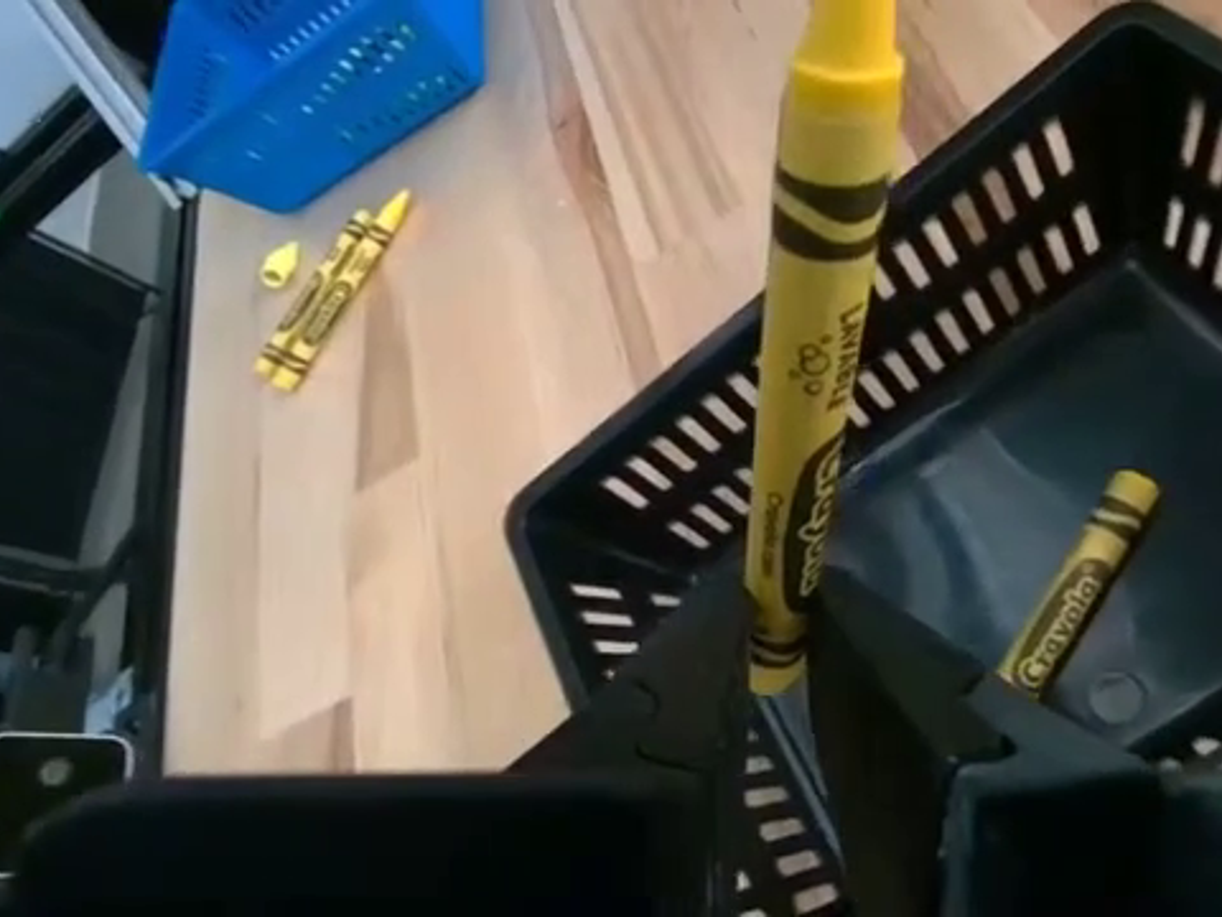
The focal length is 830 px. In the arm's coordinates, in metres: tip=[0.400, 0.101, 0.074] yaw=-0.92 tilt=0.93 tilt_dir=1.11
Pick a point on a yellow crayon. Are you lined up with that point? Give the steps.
Yellow crayon: pixel (800, 332)
Where the gripper would land if it went straight down: (954, 686)
Gap right in the image ≈ 0.020 m (as if seen from straight overhead; perspective puts the point's pixel left of the landing spot)
Gap up in the image ≈ 0.012 m
Image right, in the arm's axes = (cos(yaw), sin(yaw)) = (cos(-0.92), sin(-0.92)) = (0.606, -0.796)
Image up, in the arm's axes = (-sin(yaw), cos(yaw)) = (0.796, 0.606)
Move = gap right · image right + gap up · image up = 0.020 · (0.606, -0.796) + 0.012 · (0.796, 0.606) = (0.022, -0.009) m
New position = tip + move = (0.400, 0.101) + (0.022, -0.009) = (0.422, 0.092) m
Distance to move = √(0.022² + (-0.009)²) = 0.024 m
Lined up (within 0.02 m)? 0.024 ≥ 0.02, so no
